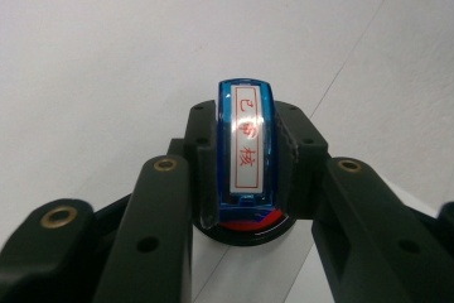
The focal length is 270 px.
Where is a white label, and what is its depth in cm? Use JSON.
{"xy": [247, 118], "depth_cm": 10.3}
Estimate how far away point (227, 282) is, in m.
0.133
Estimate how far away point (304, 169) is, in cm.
8.5
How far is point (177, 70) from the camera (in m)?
0.176
